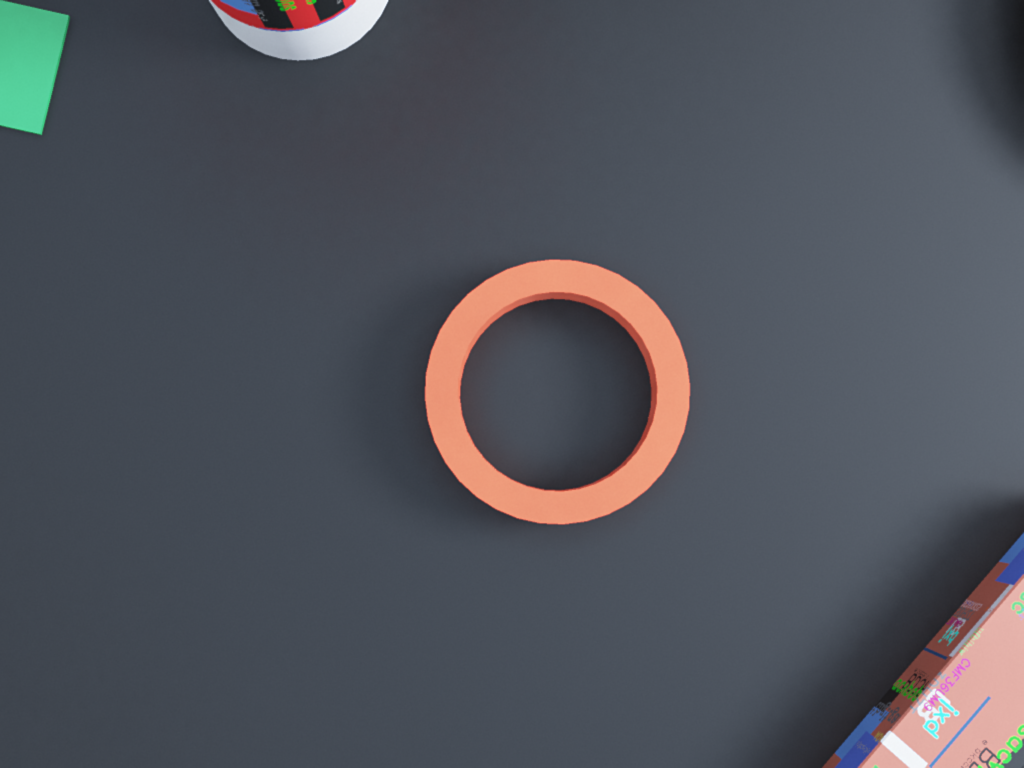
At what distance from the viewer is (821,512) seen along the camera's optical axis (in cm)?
59.3

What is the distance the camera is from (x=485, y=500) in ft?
1.87

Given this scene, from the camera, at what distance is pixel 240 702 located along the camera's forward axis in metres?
0.59

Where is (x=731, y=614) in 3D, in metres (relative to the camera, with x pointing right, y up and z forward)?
(0.086, -0.090, 0.591)

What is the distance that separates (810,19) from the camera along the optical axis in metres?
0.60

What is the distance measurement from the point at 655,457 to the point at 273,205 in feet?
0.59

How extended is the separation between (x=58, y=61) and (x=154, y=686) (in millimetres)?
251

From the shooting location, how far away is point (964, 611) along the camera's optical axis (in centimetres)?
58.2

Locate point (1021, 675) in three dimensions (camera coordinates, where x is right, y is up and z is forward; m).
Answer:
(0.187, -0.107, 0.554)

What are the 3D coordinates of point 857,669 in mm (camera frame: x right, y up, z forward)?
(135, -112, 590)

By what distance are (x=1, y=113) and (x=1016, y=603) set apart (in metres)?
0.43

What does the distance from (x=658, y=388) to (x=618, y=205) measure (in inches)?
3.11

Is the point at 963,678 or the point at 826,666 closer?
the point at 963,678

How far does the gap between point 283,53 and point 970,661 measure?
0.35m

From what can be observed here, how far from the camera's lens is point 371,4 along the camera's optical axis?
1.911ft

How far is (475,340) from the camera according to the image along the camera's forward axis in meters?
0.59

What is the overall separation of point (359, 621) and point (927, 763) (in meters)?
0.22

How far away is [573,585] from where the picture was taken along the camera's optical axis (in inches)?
23.30

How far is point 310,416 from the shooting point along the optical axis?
1.954 ft
